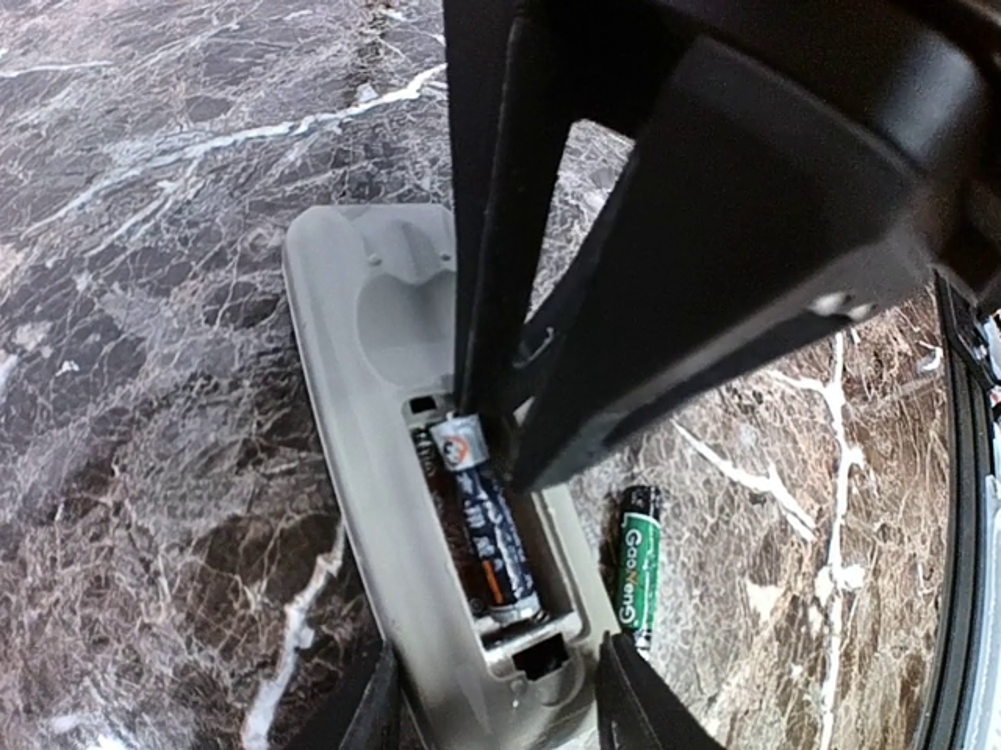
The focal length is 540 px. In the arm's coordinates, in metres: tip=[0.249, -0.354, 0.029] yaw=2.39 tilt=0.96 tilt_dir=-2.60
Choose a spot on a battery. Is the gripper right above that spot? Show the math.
Battery: pixel (491, 530)
Going straight down, the gripper lands at: (500, 661)
Error right in the image ≈ -0.003 m
Error up in the image ≈ 0.025 m
Image right, in the arm's axes = (cos(yaw), sin(yaw)) = (cos(2.39), sin(2.39)) = (-0.731, 0.683)
Image up, in the arm's axes = (-sin(yaw), cos(yaw)) = (-0.683, -0.731)
Move = error right × image right + error up × image up = -0.003 × (-0.731, 0.683) + 0.025 × (-0.683, -0.731) = (-0.015, -0.020) m
New position = tip + move = (0.249, -0.354) + (-0.015, -0.020) = (0.234, -0.374) m
Distance to move = √((-0.015)² + (-0.020)²) = 0.025 m
Lined up (within 0.02 m)? 0.025 ≥ 0.02, so no
